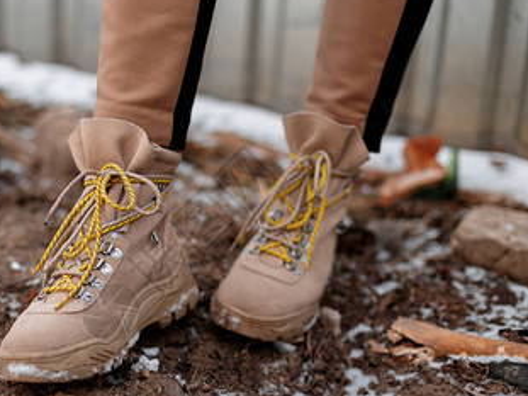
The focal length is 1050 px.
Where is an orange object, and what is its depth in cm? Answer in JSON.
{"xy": [415, 170], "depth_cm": 126.1}
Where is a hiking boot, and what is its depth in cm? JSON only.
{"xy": [104, 262], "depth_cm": 88.4}
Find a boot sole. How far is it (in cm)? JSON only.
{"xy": [112, 349], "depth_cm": 86.3}
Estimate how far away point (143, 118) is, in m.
0.892
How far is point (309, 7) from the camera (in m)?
1.371
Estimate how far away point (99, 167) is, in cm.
89.6
